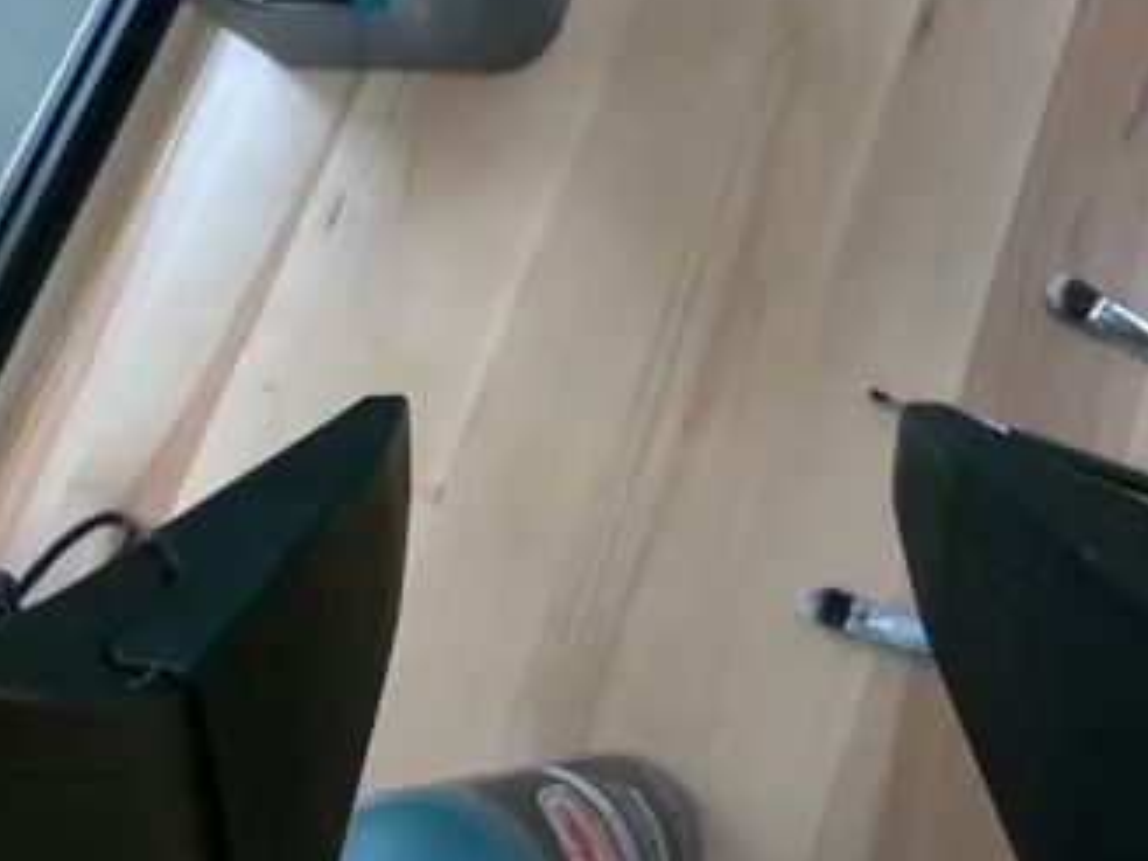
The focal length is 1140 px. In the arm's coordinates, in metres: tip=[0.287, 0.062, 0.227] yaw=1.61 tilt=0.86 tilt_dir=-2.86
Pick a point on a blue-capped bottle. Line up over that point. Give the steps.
Blue-capped bottle: at (516, 824)
Where the gripper would land: (817, 717)
Gap right in the image ~ -0.046 m
Gap up in the image ~ -0.027 m
Image right, in the arm's axes = (cos(yaw), sin(yaw)) = (cos(1.61), sin(1.61)) = (-0.039, 0.999)
Image up, in the arm's axes = (-sin(yaw), cos(yaw)) = (-0.999, -0.039)
Move = gap right * image right + gap up * image up = -0.046 * (-0.039, 0.999) + (-0.027) * (-0.999, -0.039) = (0.029, -0.045) m
New position = tip + move = (0.287, 0.062) + (0.029, -0.045) = (0.316, 0.017) m
Distance to move = sqrt(0.029**2 + (-0.045)**2) = 0.054 m
Lined up before moving (within 0.02 m)? 0.054 >= 0.02, so no
